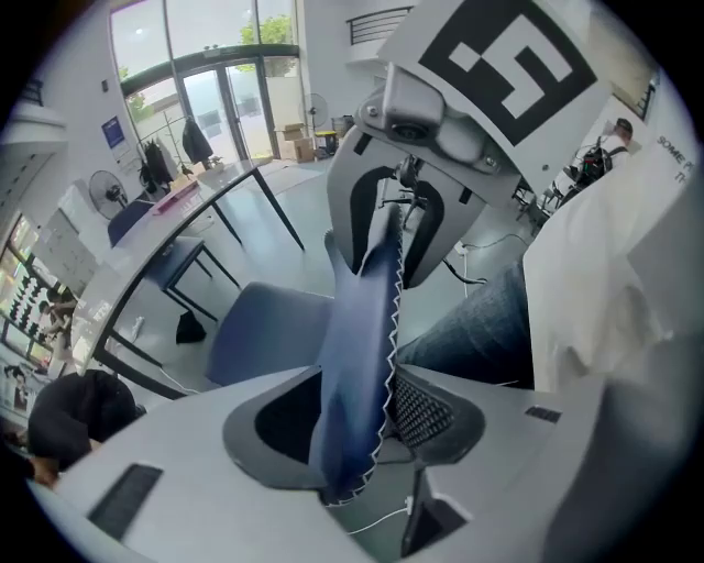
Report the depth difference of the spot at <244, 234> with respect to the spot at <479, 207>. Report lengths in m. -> 1.50 metres
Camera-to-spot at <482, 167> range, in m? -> 0.07 metres
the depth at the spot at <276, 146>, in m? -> 3.11 metres
